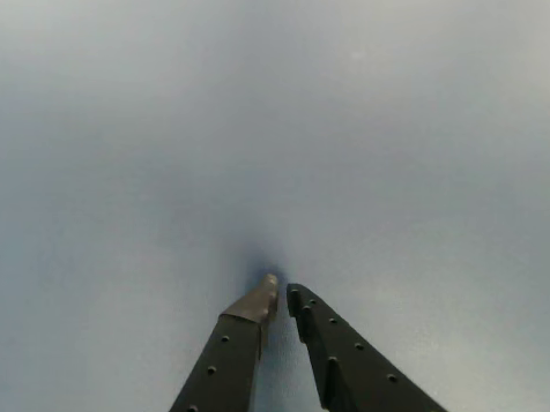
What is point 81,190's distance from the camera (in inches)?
4.66

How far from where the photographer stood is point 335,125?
5.10 inches

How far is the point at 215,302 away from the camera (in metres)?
0.126

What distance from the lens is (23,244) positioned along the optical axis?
116mm

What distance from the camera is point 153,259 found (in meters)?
0.123

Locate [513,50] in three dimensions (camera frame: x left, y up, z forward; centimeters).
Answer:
(-10.2, 6.8, 13.6)

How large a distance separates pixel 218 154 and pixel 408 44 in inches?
3.77

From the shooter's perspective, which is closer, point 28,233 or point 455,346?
point 28,233

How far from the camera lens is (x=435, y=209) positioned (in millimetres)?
134

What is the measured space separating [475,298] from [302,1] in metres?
0.151

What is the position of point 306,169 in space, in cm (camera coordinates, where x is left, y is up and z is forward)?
(-1.3, 1.6, 12.9)

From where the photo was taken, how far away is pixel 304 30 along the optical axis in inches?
5.03

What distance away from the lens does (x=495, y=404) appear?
14.1cm

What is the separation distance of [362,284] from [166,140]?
108 mm

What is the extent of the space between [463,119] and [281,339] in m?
0.124

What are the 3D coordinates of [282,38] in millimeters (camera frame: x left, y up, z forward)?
(-3, 74, 127)

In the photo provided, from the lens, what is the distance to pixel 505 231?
0.138 m

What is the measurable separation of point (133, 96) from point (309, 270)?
0.112 metres

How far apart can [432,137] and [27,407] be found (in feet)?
0.726
